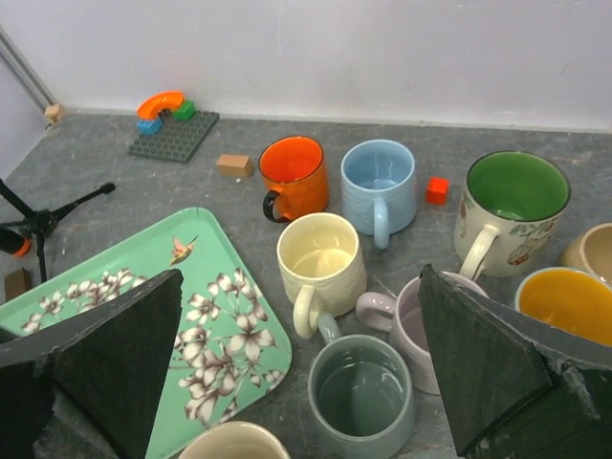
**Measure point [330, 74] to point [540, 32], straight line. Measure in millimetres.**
about 299 millimetres

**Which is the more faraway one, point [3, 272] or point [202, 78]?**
point [202, 78]

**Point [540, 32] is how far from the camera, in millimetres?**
about 539 millimetres

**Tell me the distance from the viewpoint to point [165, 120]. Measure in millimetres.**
about 771 millimetres

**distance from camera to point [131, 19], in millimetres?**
about 688 millimetres

